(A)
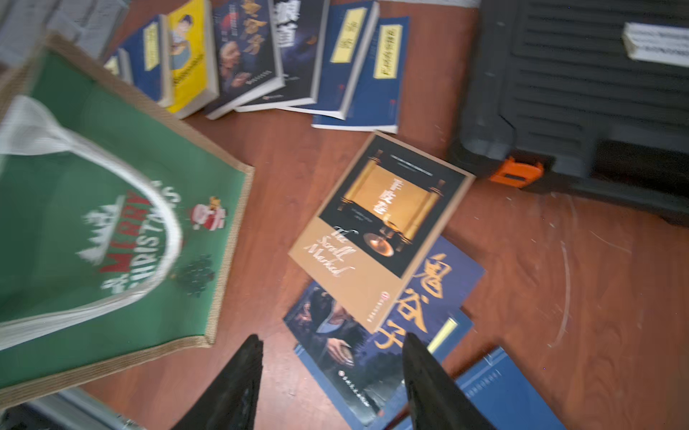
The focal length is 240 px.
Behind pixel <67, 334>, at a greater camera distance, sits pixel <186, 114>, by 20 cm.
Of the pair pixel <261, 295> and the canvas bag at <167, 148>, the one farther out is pixel <261, 295>.
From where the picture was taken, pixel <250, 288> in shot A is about 35 cm away.
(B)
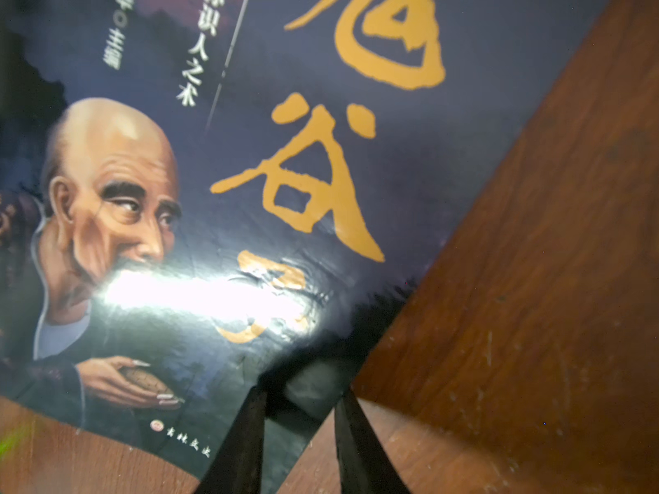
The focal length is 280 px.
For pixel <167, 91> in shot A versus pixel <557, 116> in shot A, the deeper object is pixel <167, 91> in shot A.
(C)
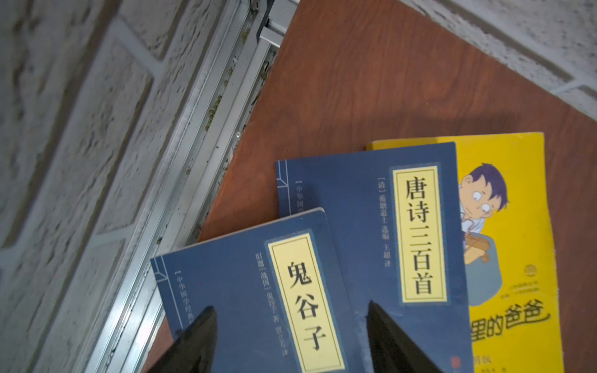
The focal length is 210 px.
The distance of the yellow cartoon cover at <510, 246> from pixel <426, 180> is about 10 cm.
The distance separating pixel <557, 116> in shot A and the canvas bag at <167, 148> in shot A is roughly 41 cm.
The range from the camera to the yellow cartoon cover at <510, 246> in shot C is 17 cm.
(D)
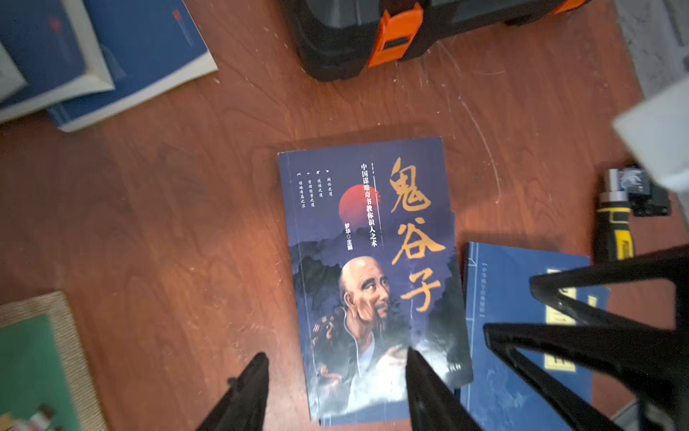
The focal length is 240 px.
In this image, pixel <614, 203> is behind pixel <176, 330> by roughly 7 cm.
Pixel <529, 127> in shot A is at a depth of 25 cm.
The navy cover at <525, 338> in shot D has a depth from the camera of 13 cm.
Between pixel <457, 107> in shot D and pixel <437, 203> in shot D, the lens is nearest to pixel <437, 203> in shot D.
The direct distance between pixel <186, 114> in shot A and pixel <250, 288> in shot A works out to 29 cm.
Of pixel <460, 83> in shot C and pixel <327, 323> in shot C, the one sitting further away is pixel <460, 83> in shot C.
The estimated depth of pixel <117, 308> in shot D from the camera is 19 cm.
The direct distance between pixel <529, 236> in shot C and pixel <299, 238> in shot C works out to 19 cm.
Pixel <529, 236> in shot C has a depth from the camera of 17 cm.
